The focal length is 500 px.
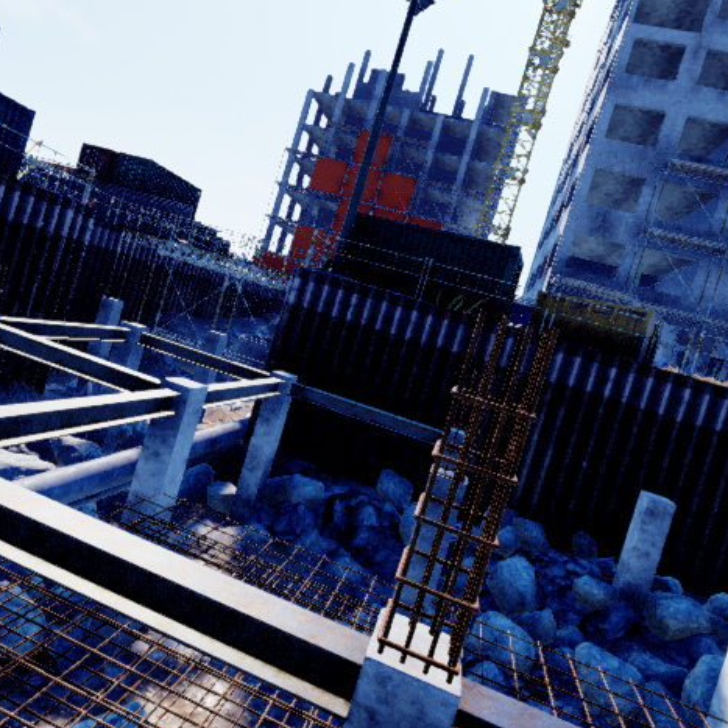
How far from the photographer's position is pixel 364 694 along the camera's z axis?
3.18m

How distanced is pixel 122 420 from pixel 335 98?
59271 millimetres

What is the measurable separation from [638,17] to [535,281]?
19207mm

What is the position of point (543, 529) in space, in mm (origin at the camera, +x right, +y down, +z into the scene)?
(5205, 4736, 14692)

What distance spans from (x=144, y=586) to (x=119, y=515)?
11417mm

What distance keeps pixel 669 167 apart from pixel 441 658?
106ft

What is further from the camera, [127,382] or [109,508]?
[109,508]

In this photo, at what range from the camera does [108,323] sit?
817 inches

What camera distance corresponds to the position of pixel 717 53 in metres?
28.4

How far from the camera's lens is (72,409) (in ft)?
21.4

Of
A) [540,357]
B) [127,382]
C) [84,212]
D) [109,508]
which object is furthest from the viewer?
[84,212]

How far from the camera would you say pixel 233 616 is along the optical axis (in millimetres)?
3655

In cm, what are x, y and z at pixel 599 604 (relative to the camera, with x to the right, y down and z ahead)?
(558, 564, 1209)

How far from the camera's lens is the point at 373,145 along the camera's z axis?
16.4m

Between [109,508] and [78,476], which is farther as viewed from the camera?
[109,508]

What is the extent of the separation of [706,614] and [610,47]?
39364 millimetres

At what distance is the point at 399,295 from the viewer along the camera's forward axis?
15644 mm

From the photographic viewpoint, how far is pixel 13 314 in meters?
16.1

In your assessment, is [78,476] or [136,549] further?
[78,476]

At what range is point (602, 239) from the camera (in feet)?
95.6

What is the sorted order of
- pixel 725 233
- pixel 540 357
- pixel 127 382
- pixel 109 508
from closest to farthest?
1. pixel 540 357
2. pixel 127 382
3. pixel 109 508
4. pixel 725 233

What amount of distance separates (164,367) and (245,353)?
5.55 meters

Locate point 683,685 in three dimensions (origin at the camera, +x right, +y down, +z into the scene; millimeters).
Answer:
(6054, 6038, 9733)
